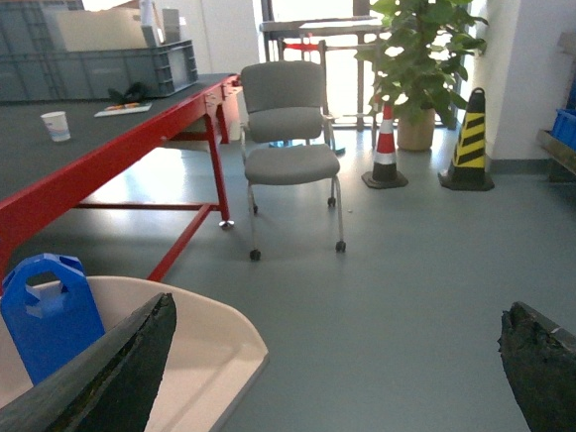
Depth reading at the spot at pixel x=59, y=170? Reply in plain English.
Seen from the camera, the spot at pixel x=59, y=170 lies at a depth of 1.10 m.
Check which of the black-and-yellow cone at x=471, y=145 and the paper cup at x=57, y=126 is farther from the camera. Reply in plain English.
Ranking the black-and-yellow cone at x=471, y=145 and the paper cup at x=57, y=126 by depth, the farther comes out as the black-and-yellow cone.
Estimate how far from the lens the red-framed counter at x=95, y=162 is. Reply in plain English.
The depth of the red-framed counter at x=95, y=162 is 1.22 m.
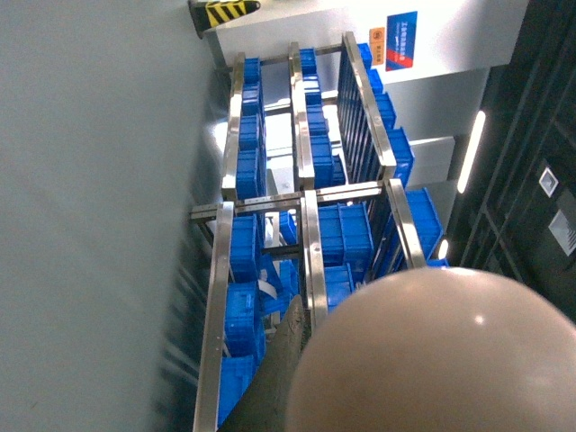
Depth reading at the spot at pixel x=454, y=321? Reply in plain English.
Seen from the camera, the spot at pixel x=454, y=321 lies at a depth of 0.07 m.
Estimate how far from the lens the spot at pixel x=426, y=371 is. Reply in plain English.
The depth of the spot at pixel x=426, y=371 is 0.07 m.
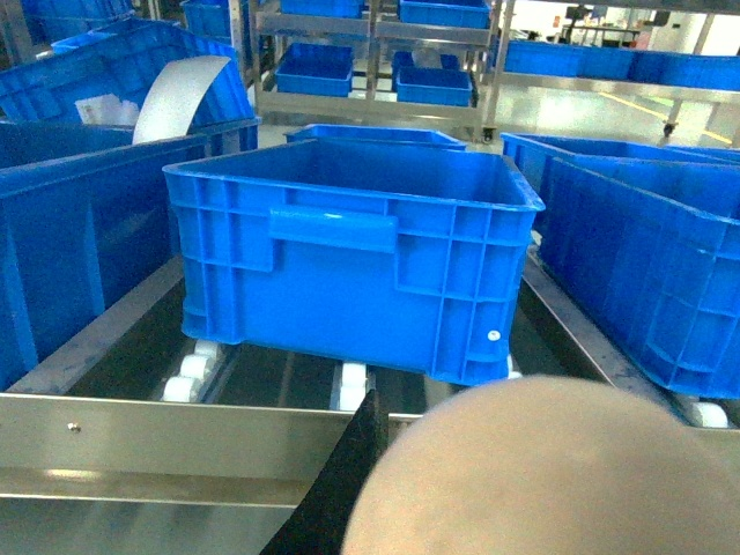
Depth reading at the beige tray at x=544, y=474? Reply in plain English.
Seen from the camera, the beige tray at x=544, y=474 lies at a depth of 0.07 m.
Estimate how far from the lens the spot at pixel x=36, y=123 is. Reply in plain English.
The depth of the spot at pixel x=36, y=123 is 0.73 m.
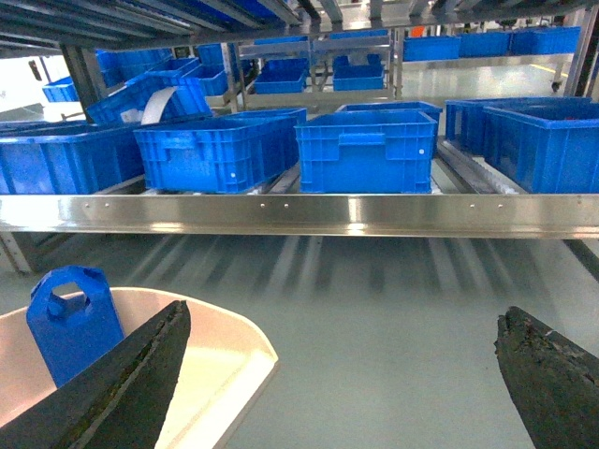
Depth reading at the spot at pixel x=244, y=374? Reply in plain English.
Seen from the camera, the spot at pixel x=244, y=374 lies at a depth of 0.25 m.
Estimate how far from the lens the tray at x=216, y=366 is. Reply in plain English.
The depth of the tray at x=216, y=366 is 0.27 m.
